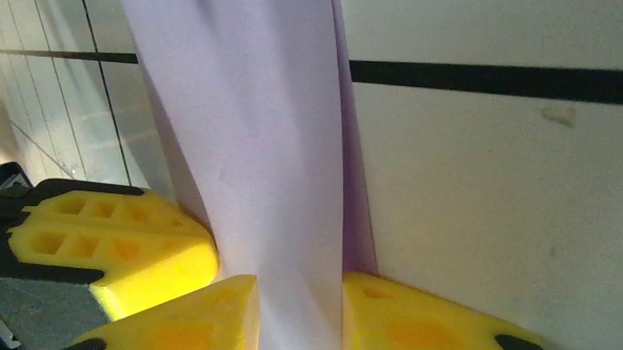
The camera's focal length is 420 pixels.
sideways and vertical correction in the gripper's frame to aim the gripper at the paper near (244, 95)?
1.3 centimetres left, then 3.6 centimetres up
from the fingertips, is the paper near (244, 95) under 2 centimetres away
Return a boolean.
false
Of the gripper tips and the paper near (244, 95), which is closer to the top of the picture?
the paper near (244, 95)
